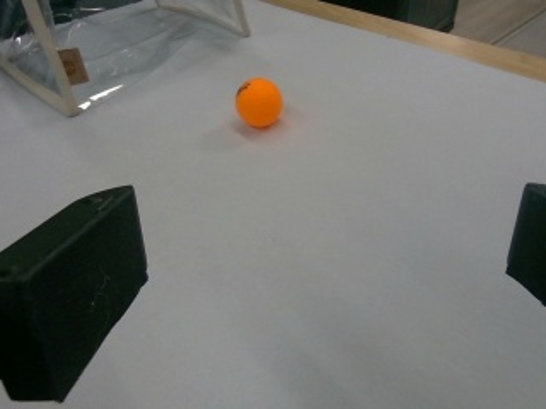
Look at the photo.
Q: What's the as-the-crow-flies distance from the small tag at 70,55 to the orange ball at 258,97?
Options: 32.3 cm | 18.5 cm
A: 18.5 cm
Q: To grasp the orange ball at 258,97, what opening width is needed?
Options: 3.8 cm | 6.4 cm | 2.2 cm | 11.0 cm
A: 3.8 cm
